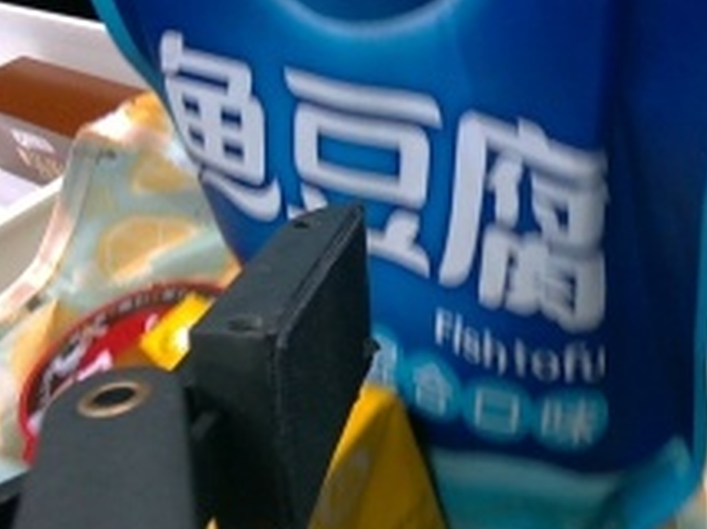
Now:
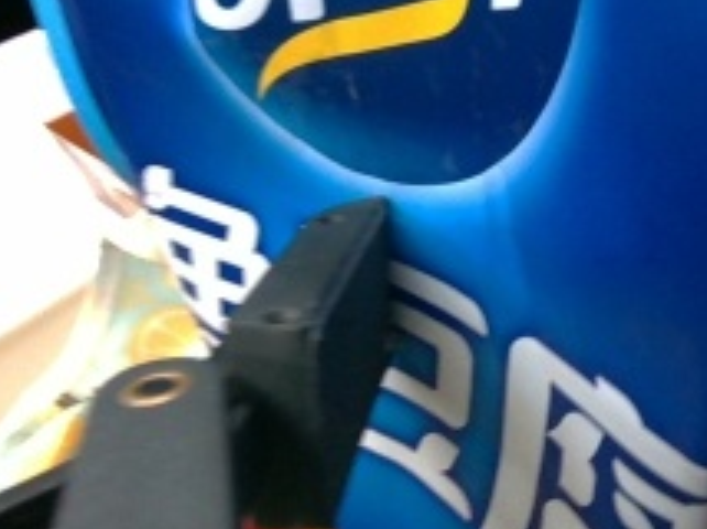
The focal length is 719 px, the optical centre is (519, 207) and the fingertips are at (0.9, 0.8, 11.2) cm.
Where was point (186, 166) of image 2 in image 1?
[193, 31]
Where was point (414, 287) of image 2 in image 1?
[382, 111]
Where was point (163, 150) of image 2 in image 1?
[175, 17]
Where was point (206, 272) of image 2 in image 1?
[211, 123]
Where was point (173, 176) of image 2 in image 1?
[184, 40]
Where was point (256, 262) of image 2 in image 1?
[252, 109]
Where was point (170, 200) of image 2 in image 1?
[180, 63]
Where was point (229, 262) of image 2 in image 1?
[230, 112]
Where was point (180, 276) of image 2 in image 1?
[189, 127]
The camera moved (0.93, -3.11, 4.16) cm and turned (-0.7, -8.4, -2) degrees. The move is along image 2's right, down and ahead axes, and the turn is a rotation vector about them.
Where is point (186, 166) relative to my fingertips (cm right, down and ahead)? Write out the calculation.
In image 1: (193, 31)
Lens distortion: small
With the camera's turn undone = (193, 31) rotated by (0.7, 8.4, 2) degrees = (318, 22)
Parallax in y = 22 - 166 = -144 px
Pixels from centre = 22 - 207 = -185 px
Depth = (focal length * move down - pixels from centre * move ahead) / parallax = (719 * (-3.11) - (-185) * 4.16) / (-144) = (-2236.09 - (-769.6)) / (-144) = -1466.49 / (-144) = 10.2 cm
Right of the camera = (x - centre x) * depth / focal length = (186 - 519) * 10.2 / 719 = -4.7 cm
Down from the camera = (y - centre y) * depth / focal length = (166 - 207) * 10.2 / 719 = -0.6 cm
From the fingertips = (right, down, depth) - fingertips = (-4.7, -0.6, 10.2) - (0.9, 0.8, 11.2) = (-5.6, -1.4, -1.0) cm
Would closing now pinch that exact spot? no
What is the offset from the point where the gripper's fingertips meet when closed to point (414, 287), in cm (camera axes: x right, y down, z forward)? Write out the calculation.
In image 1: (382, 111)
Lens distortion: small
With the camera's turn undone = (382, 111) rotated by (0.7, 8.4, 2) degrees = (492, 101)
Parallax in y = 101 - 287 = -186 px
Pixels from centre = 101 - 207 = -106 px
Depth = (focal length * move down - pixels from centre * move ahead) / parallax = (719 * (-3.11) - (-106) * 4.16) / (-186) = (-2236.09 - (-440.96)) / (-186) = -1795.13 / (-186) = 9.7 cm
Right of the camera = (x - centre x) * depth / focal length = (414 - 519) * 9.7 / 719 = -1.4 cm
Down from the camera = (y - centre y) * depth / focal length = (287 - 207) * 9.7 / 719 = 1.1 cm
From the fingertips = (right, down, depth) - fingertips = (-1.4, 1.1, 9.7) - (0.9, 0.8, 11.2) = (-2.3, 0.3, -1.5) cm
Would closing now pinch that exact spot? maybe
